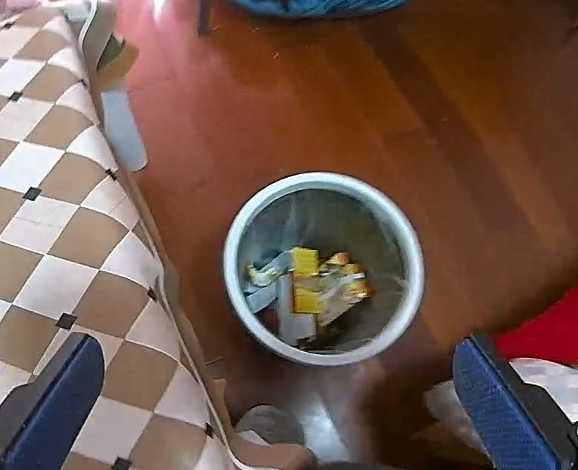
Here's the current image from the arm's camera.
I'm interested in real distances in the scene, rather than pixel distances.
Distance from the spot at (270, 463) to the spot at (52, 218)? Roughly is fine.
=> The distance is about 28cm.
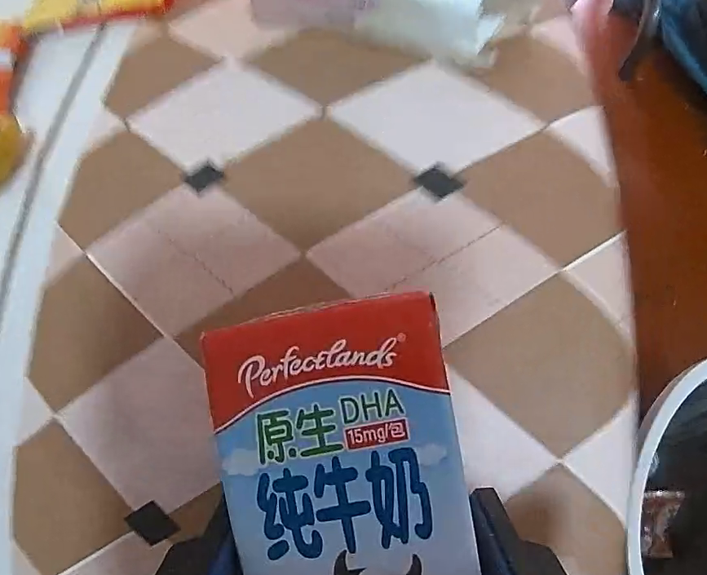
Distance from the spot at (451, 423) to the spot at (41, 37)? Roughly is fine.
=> The distance is about 28cm.
